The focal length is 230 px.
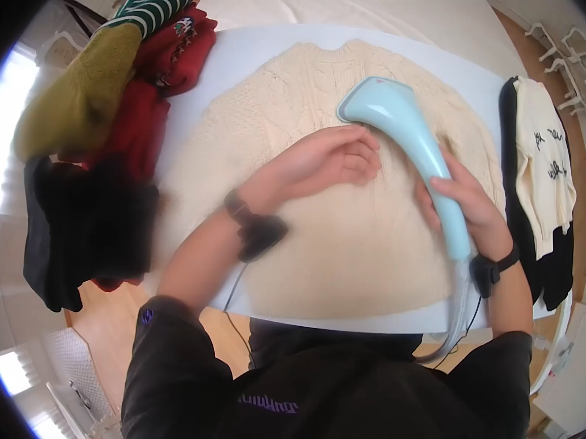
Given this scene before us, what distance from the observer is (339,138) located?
257 millimetres

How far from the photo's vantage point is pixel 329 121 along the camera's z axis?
0.33 meters

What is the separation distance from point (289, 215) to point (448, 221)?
22.2 centimetres

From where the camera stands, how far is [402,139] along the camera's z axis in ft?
0.85

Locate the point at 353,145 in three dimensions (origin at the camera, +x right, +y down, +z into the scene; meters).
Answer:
(0.086, -0.108, 0.306)

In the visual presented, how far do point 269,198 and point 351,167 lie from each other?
126 millimetres

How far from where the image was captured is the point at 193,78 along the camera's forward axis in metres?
0.35

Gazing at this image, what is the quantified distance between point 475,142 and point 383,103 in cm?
20.0

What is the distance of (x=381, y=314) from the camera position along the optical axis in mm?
309

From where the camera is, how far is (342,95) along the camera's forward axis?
1.073 ft

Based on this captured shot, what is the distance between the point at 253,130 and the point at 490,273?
42.1cm

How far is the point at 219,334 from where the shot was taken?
104.2cm

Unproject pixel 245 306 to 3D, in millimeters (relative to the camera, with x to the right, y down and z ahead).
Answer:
(-76, 137, 335)

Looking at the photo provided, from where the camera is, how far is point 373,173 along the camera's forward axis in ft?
0.93

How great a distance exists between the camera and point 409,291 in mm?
303

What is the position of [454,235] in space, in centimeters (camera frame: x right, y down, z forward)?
(21.4, 2.0, 24.4)
